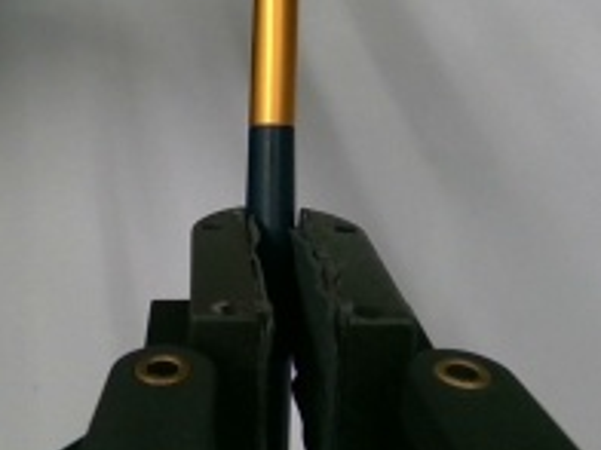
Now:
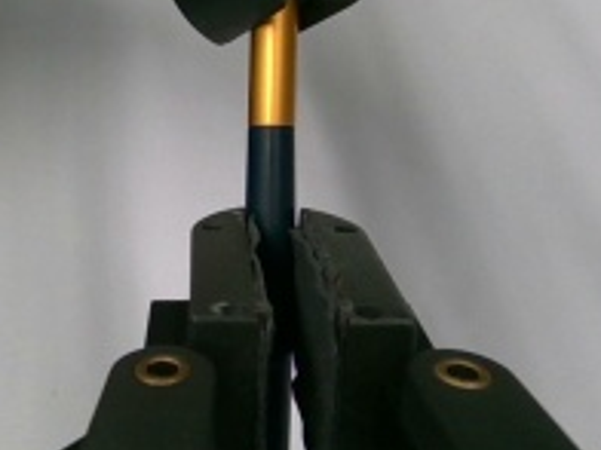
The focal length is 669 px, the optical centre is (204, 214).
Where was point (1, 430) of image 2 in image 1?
out of view
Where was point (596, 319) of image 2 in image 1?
[547, 262]
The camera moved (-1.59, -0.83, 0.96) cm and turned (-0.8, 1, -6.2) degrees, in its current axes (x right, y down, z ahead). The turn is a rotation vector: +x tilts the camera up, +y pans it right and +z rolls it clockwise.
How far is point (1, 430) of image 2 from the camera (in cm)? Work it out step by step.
In image 1: out of view, so can't triangulate
Depth ≈ 18.8 cm
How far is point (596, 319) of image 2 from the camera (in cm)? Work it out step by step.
In image 1: (547, 262)
Lens distortion: small
Without the rotation = (547, 262) rotated by (0.8, -1, 6.2) degrees = (525, 288)
Disparity in x = 525 − 596 = -71 px
Pixels from centre = 525 − 204 = 321 px
Depth = (focal length × move right − pixels from centre × move ahead) / disparity = (669 × (-1.59) − 321 × 0.96) / (-71) = (-1063.71 − 308.16) / (-71) = -1371.87 / (-71) = 19.3 cm
